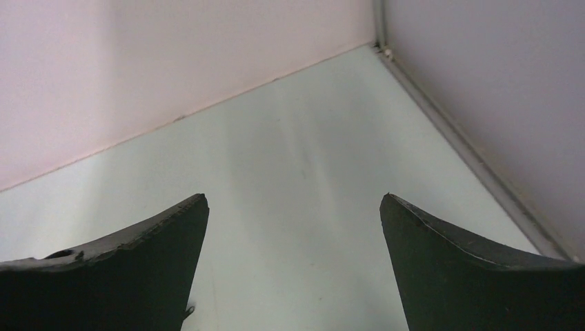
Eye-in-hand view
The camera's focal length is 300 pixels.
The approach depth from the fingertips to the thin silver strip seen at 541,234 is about 9 cm.
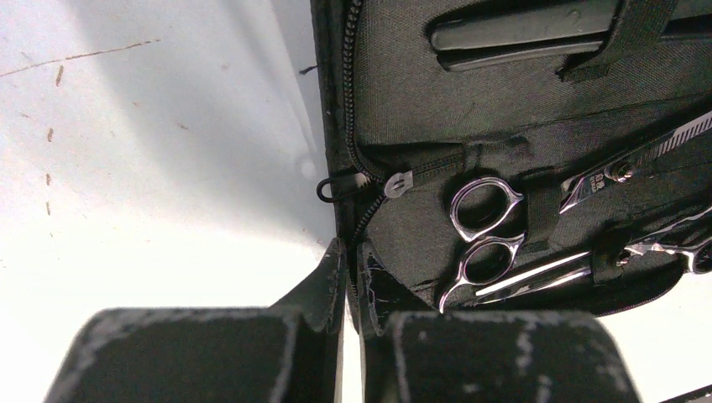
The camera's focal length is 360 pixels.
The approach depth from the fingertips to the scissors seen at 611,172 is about 3 cm.
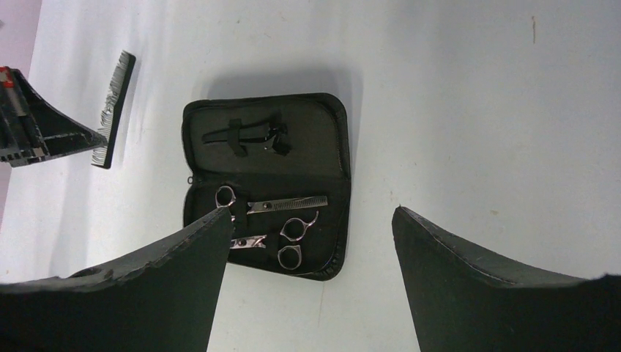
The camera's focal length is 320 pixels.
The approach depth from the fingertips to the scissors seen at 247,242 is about 9 cm.
